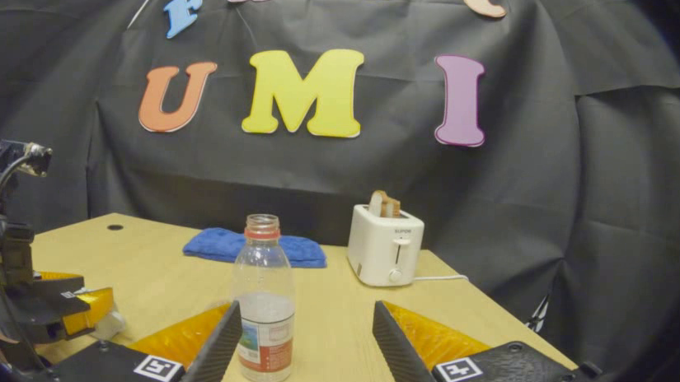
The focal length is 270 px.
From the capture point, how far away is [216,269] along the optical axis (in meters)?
0.498

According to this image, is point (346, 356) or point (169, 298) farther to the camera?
point (169, 298)

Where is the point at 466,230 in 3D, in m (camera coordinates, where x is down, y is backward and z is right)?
(0.126, -0.695, 0.369)

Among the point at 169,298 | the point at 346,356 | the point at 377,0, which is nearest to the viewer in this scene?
the point at 346,356

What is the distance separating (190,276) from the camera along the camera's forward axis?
17.46 inches

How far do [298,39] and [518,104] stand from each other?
717 mm

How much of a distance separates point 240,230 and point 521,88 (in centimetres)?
100.8

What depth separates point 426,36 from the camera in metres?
0.666

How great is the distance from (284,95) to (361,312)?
67.8 centimetres

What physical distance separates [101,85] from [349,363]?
149.5 centimetres

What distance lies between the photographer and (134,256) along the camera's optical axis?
0.465 m

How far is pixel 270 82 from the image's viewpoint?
2.417 feet

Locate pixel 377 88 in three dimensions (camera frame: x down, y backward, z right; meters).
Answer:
(-0.332, -0.705, 0.115)

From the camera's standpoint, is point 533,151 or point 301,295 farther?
point 533,151

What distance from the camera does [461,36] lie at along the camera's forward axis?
2.073 feet

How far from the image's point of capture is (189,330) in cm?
9.2

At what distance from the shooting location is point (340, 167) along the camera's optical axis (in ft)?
2.404

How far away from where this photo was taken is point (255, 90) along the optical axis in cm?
74.3

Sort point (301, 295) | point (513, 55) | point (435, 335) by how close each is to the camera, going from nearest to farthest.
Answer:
point (435, 335) → point (301, 295) → point (513, 55)

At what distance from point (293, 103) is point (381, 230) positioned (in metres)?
0.491

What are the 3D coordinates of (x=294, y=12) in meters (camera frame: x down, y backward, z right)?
(-0.707, -0.712, -0.136)

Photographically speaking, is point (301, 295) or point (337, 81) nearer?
point (301, 295)

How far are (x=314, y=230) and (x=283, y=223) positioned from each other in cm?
9.6
